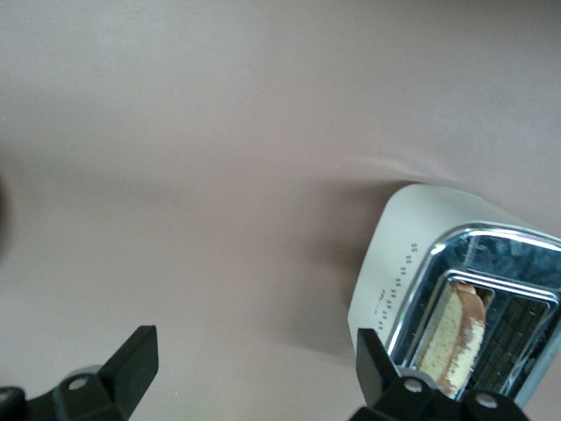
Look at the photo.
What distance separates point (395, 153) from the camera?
around 0.444 metres
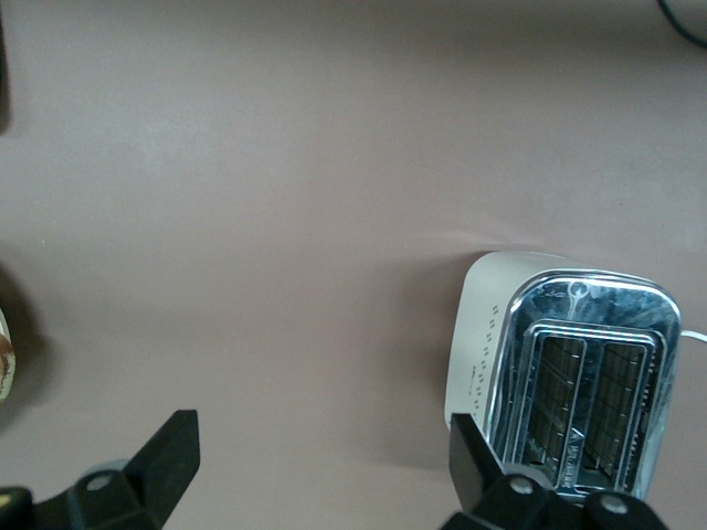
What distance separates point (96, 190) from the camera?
around 0.519 metres
